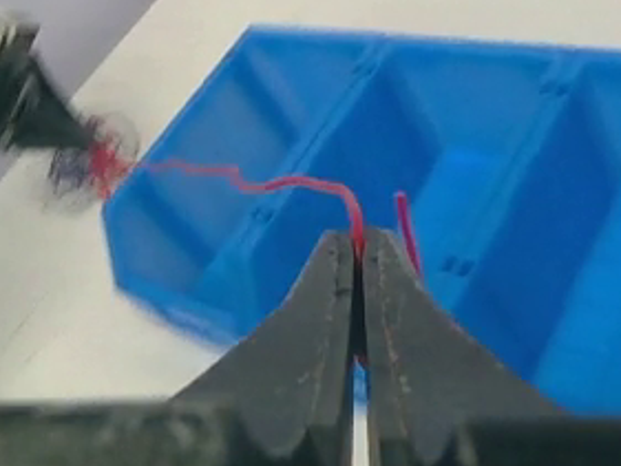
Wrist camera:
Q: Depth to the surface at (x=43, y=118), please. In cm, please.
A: 78.8 cm
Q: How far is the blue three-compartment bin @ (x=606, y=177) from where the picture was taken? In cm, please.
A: 56.5 cm
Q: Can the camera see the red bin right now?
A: No
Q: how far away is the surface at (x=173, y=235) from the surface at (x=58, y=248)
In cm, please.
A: 19.9 cm
